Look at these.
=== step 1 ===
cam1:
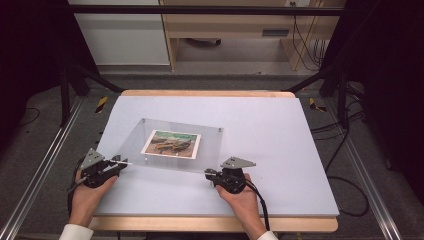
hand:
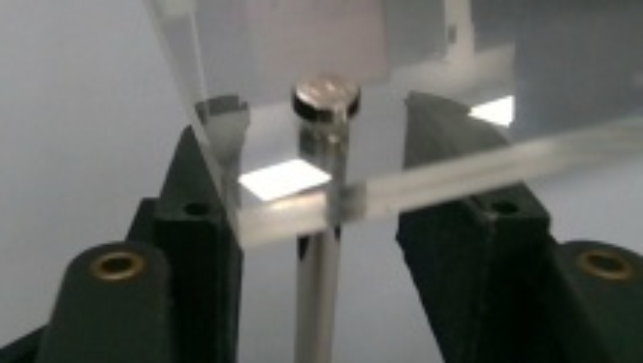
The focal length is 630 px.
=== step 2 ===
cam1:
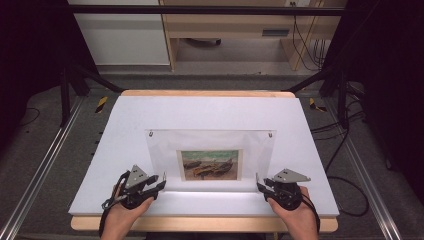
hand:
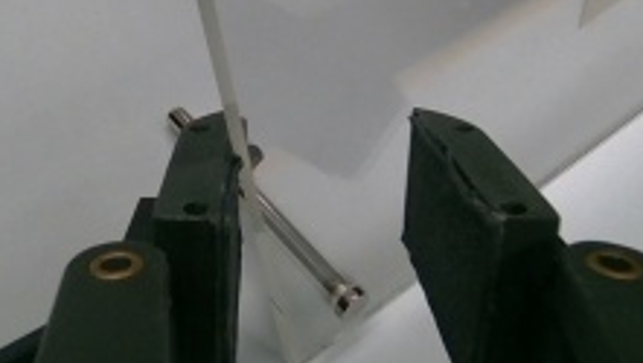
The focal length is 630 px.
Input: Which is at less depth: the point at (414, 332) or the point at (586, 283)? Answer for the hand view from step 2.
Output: the point at (586, 283)
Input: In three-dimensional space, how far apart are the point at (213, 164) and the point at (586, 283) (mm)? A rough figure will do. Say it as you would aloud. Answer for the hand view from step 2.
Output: fifty millimetres
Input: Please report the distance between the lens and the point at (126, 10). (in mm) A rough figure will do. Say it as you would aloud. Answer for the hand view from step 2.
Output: one hundred eighty-two millimetres
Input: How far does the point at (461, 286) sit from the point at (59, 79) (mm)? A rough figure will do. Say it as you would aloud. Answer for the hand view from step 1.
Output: one hundred thirty-two millimetres
